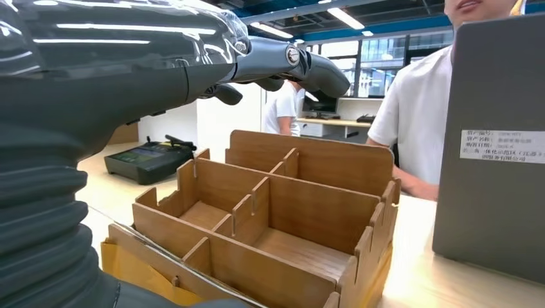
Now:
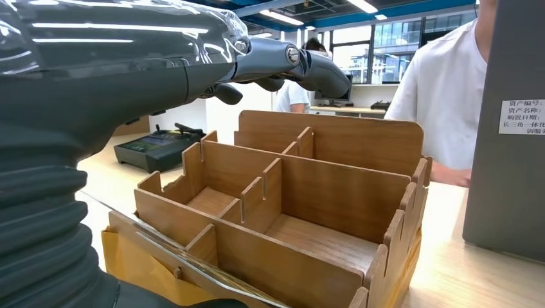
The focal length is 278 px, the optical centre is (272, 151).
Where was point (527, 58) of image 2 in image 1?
[480, 95]
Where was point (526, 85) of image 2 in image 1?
[480, 117]
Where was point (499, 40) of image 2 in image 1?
[458, 79]
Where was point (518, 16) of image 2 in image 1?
[471, 60]
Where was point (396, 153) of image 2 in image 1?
[370, 174]
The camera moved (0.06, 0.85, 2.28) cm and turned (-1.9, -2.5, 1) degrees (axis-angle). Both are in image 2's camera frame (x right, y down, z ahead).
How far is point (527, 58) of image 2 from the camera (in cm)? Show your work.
Match in image 1: (480, 95)
Lens distortion: small
Without the rotation = (480, 95) rotated by (1.9, 2.5, -1) degrees = (500, 79)
Parallax in x = 500 − 527 = -27 px
Pixels from centre = 500 − 272 = 228 px
Depth = (focal length × move right − pixels from centre × move ahead) ÷ parallax = (278 × 0.06 − 228 × 2.28) ÷ (-27) = (16.68 − 519.84) ÷ (-27) = -503.16 ÷ (-27) = 18.6 cm
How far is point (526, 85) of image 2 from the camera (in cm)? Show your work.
Match in image 1: (480, 117)
Lens distortion: small
Without the rotation = (480, 117) rotated by (1.9, 2.5, -1) degrees = (500, 102)
Parallax in x = 500 − 526 = -26 px
Pixels from centre = 500 − 272 = 228 px
Depth = (focal length × move right − pixels from centre × move ahead) ÷ parallax = (278 × 0.06 − 228 × 2.28) ÷ (-26) = (16.68 − 519.84) ÷ (-26) = -503.16 ÷ (-26) = 19.4 cm
